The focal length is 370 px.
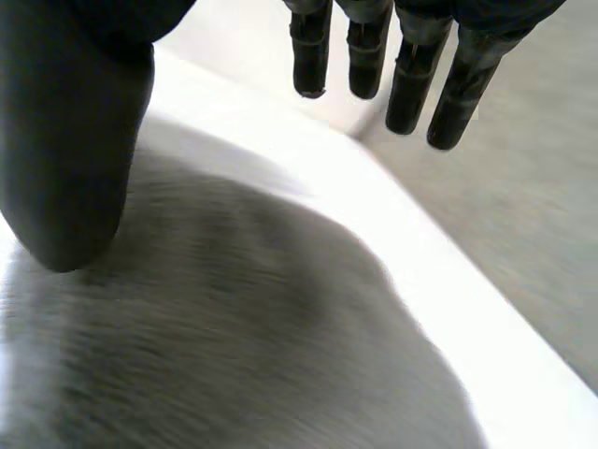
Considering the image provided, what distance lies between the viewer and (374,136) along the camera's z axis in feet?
2.675

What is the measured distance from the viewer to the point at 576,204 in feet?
1.677

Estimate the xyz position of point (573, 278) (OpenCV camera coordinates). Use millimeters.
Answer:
(381, 78, 500)

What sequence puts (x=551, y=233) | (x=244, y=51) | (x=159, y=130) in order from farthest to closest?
(x=244, y=51) → (x=551, y=233) → (x=159, y=130)

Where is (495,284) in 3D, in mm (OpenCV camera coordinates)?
(312, 99, 571)

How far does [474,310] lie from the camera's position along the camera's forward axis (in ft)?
1.457

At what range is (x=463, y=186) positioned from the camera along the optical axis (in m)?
0.640

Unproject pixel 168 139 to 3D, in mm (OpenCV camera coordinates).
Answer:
(-117, -75, 339)

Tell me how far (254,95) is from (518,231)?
0.490 m

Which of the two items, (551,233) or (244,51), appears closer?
(551,233)

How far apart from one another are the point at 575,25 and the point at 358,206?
436 mm

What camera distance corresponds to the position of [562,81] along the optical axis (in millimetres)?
548

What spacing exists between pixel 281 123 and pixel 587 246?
47.2 cm

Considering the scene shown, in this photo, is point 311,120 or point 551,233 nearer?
point 551,233

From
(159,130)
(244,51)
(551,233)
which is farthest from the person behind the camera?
(244,51)

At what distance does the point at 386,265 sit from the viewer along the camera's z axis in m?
0.396

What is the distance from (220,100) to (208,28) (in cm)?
16.1

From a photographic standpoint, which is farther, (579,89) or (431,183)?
(431,183)

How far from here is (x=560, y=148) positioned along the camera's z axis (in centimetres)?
53.7

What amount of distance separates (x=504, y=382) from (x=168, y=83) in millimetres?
500

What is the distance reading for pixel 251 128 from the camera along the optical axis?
0.497m

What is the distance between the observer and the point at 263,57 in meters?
0.655

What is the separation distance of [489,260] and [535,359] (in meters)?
0.184
